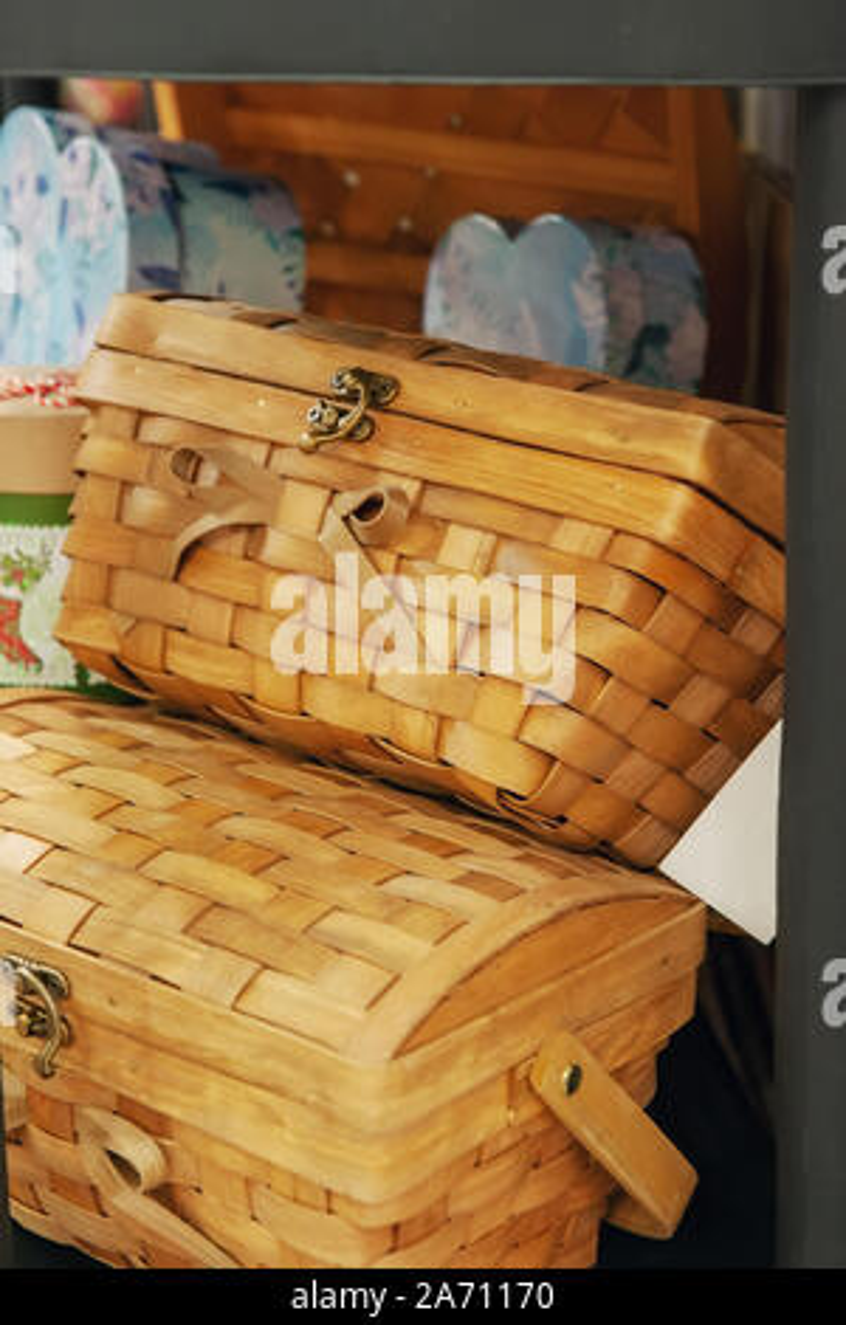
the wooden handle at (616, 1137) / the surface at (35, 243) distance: 24.7 inches
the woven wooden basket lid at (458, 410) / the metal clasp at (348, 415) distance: 1.9 inches
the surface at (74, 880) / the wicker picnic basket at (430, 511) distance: 8.0 inches
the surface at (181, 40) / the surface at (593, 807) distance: 13.6 inches
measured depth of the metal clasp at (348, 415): 46.4 inches
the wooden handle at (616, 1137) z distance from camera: 43.8 inches
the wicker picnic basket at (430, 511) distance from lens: 45.7 inches
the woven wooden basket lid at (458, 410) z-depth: 45.8 inches
